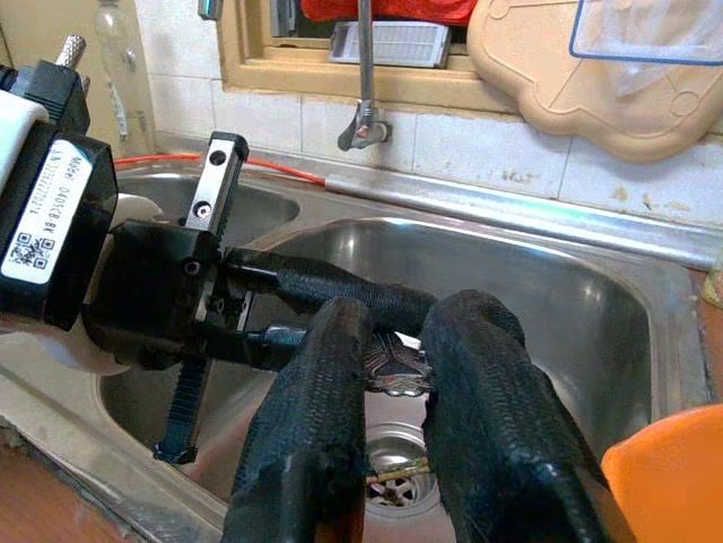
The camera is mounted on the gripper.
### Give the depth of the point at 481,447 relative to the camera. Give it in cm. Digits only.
6.3

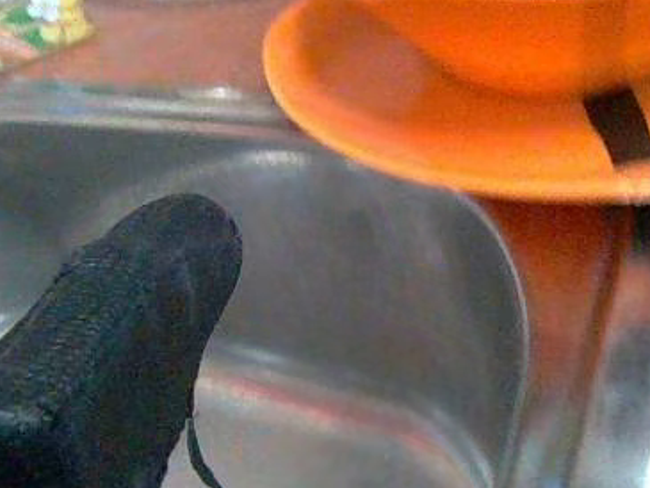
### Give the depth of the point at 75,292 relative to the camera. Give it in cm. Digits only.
7.4

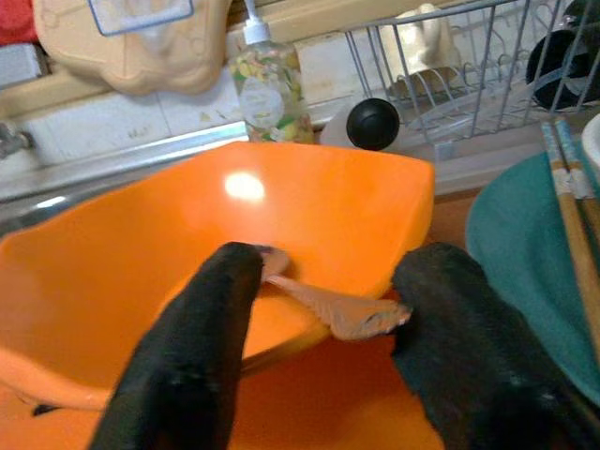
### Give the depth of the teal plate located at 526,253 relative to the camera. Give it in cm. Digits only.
16.7

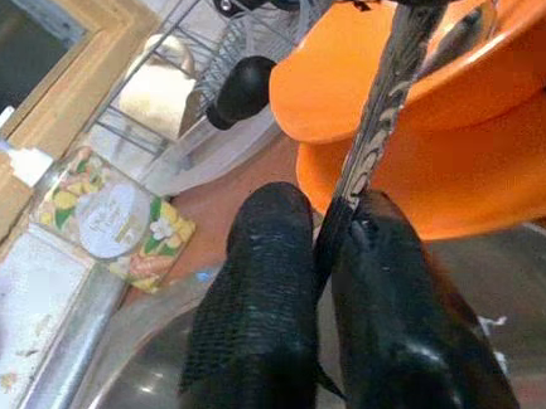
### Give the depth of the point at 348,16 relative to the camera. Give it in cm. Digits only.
30.4

